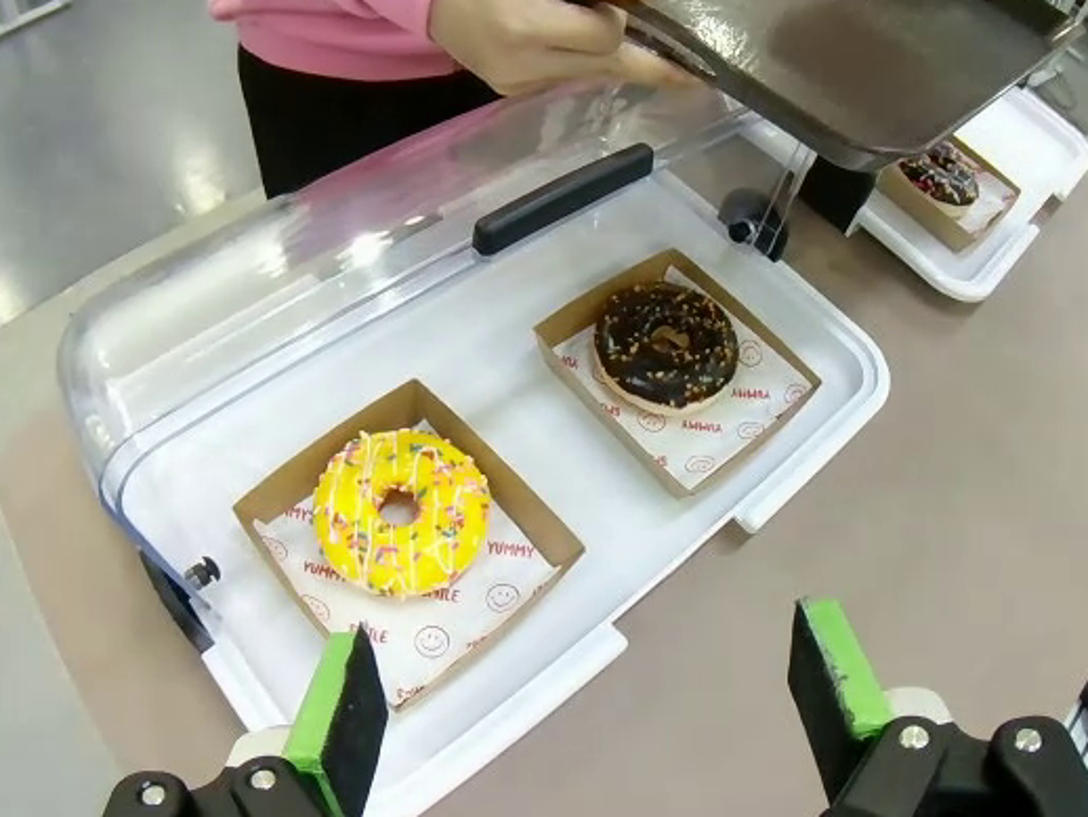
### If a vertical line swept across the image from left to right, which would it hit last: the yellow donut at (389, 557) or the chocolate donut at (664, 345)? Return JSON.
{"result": "the chocolate donut"}

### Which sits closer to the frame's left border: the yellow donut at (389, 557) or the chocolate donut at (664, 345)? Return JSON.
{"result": "the yellow donut"}

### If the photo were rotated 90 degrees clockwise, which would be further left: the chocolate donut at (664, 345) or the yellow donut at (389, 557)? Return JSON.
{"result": "the yellow donut"}

